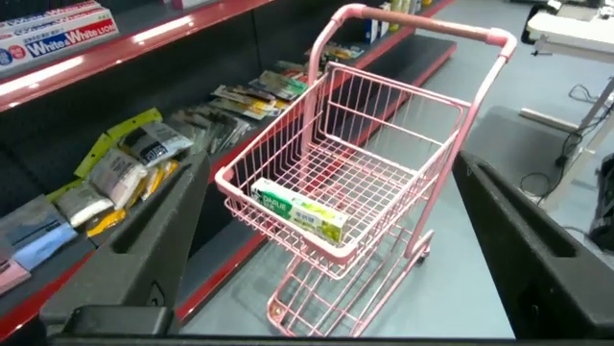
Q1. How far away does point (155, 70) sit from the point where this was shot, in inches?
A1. 40.8

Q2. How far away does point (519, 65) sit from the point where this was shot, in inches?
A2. 90.0

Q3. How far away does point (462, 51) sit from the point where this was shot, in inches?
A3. 95.2

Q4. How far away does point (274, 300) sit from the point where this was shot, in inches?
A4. 43.0

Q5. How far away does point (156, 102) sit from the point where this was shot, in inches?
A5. 42.8

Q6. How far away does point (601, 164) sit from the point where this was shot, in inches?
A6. 61.0

